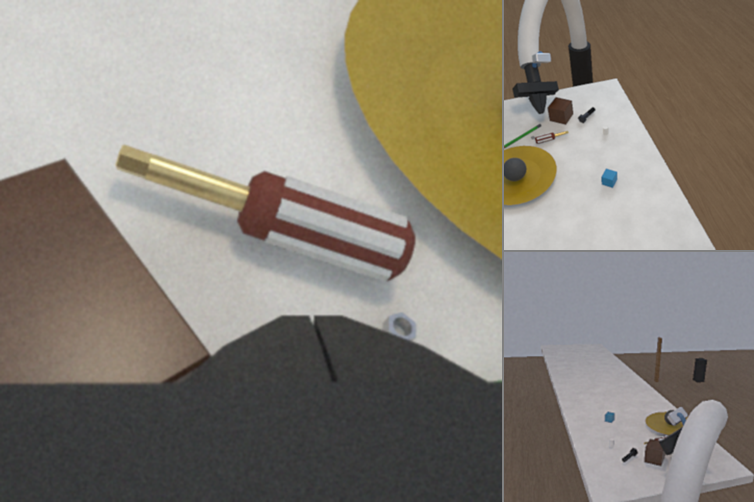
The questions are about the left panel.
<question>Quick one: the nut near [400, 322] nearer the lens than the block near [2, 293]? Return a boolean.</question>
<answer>false</answer>
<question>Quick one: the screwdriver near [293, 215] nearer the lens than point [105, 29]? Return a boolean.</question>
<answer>true</answer>
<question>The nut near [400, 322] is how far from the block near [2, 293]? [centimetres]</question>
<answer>13 cm</answer>
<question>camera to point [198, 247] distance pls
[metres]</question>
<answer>0.21 m</answer>
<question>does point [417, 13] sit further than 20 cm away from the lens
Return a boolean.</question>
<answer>true</answer>
